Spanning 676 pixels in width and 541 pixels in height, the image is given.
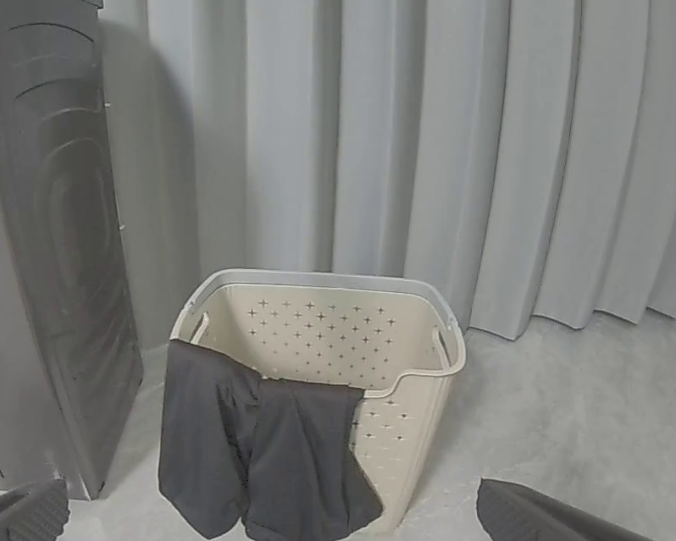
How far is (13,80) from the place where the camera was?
15.85 inches

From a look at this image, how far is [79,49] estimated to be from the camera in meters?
0.582

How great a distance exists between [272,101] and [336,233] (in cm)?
35.0

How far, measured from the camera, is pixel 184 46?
0.789m

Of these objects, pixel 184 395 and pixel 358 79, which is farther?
pixel 358 79

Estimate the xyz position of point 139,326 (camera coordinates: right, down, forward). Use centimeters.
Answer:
(-48.5, 14.0, 100.9)

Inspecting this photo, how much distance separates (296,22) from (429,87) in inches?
13.28

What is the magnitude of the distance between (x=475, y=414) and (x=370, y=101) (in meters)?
0.719

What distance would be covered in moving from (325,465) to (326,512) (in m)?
0.092

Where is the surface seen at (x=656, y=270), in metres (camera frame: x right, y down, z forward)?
(0.970, 0.003, 1.212)

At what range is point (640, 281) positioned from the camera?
1.243 m

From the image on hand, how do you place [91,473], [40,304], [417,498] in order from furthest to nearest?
1. [417,498]
2. [91,473]
3. [40,304]

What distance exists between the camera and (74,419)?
56.9cm

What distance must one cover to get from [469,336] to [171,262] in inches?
32.98

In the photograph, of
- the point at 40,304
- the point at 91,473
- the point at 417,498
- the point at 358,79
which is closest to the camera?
the point at 40,304

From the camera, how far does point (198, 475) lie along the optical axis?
50.4 centimetres

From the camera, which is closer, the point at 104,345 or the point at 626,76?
the point at 104,345

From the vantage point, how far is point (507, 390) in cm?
102.8

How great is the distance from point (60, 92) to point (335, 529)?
2.484 ft

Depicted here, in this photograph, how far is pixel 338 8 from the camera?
33.55 inches

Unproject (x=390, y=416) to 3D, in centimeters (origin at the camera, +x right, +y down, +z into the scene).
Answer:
(7.0, 18.3, 54.7)

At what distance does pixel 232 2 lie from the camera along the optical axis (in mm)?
814

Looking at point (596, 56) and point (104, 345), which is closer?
point (104, 345)
